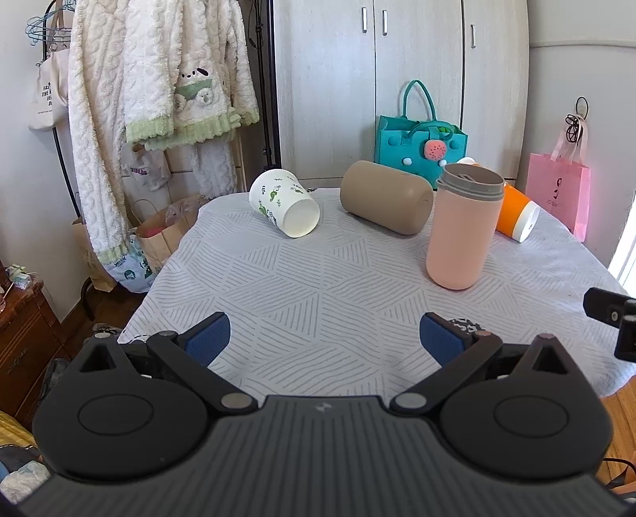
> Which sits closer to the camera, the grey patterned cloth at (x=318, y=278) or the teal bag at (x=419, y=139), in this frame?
The grey patterned cloth.
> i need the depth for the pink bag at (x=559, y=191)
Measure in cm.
~77.3 centimetres.
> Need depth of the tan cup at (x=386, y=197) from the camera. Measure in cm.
~34.2 centimetres.
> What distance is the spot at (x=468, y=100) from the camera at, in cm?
~94.5 centimetres.
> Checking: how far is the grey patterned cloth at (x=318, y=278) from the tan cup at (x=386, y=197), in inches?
~5.1 inches.
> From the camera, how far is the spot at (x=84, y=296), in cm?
~102.6 centimetres.
